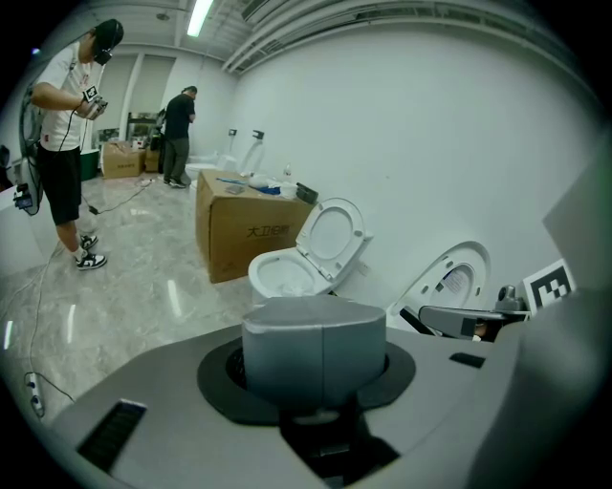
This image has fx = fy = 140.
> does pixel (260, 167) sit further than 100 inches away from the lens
no
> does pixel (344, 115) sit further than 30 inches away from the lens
yes
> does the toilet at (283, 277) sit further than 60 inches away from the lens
no
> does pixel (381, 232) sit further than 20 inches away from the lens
yes
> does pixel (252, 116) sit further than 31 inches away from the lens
yes
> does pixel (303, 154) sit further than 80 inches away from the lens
no
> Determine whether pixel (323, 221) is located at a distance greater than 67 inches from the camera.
no
